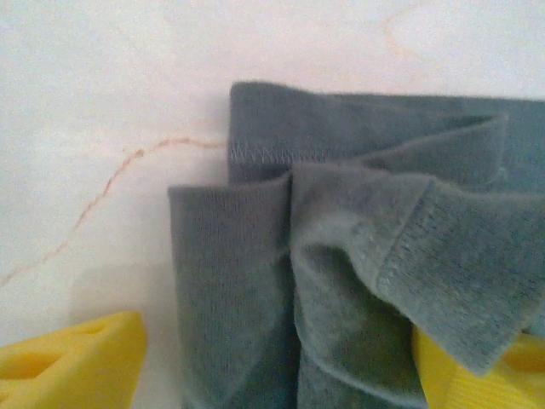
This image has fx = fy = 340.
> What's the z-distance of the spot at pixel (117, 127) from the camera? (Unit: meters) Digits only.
0.091
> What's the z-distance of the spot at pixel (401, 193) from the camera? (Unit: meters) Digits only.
0.063
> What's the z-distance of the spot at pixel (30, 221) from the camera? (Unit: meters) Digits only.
0.088
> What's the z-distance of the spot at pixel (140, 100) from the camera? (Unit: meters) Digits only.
0.091
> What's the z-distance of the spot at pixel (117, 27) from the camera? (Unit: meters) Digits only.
0.090
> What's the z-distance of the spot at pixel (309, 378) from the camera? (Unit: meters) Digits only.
0.086
